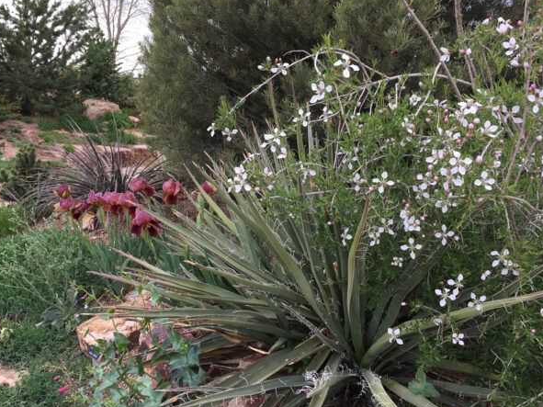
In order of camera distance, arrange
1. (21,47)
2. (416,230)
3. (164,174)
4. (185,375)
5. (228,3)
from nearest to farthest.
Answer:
(416,230), (185,375), (228,3), (164,174), (21,47)

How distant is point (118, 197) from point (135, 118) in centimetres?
1219

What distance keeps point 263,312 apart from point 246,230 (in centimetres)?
54

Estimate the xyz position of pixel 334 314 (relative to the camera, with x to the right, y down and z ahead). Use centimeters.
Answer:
(28, 50, 206)

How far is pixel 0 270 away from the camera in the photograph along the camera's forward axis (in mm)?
3426

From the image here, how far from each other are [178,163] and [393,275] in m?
3.92

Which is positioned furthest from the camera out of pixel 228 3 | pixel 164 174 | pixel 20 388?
pixel 164 174

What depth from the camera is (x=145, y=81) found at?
5.41 metres

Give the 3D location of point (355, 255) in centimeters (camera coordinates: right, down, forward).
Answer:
(31, 20, 172)

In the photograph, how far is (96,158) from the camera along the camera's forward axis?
231 inches

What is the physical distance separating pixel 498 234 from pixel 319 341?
93cm

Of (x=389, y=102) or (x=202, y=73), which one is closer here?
(x=389, y=102)

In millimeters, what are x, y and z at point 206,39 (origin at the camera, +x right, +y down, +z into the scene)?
(-648, -1626, 4589)

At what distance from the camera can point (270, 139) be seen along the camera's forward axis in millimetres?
1839

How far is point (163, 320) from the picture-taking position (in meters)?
2.00

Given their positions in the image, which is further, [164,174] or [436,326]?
[164,174]

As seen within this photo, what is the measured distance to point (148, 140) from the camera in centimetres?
587

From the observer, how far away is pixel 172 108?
15.8 ft

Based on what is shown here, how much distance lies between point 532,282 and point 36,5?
14475mm

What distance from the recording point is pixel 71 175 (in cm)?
592

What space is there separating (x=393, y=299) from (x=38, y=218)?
5.38 meters

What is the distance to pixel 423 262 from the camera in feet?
5.88

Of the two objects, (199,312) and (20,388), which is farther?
(20,388)
